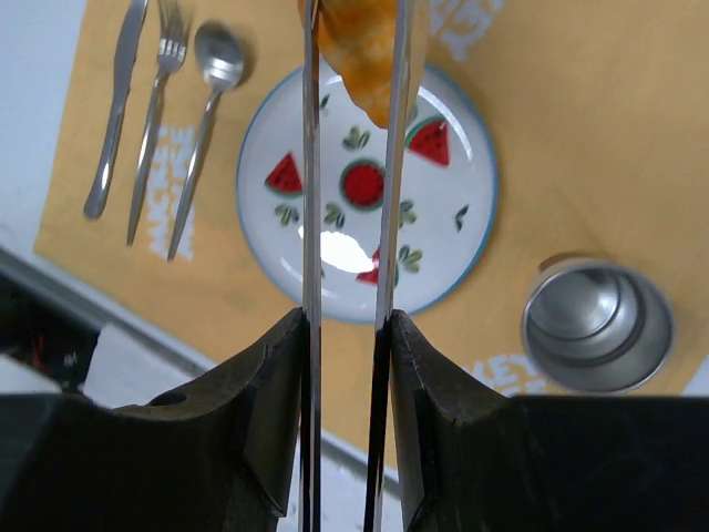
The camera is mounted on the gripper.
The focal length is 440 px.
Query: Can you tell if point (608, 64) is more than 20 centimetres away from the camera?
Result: yes
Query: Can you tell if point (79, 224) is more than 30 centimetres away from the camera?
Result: yes
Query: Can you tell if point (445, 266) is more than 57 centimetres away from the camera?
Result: no
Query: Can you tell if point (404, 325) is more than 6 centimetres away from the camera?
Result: yes
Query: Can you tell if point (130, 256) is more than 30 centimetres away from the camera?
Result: yes
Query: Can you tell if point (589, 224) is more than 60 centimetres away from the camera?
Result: no
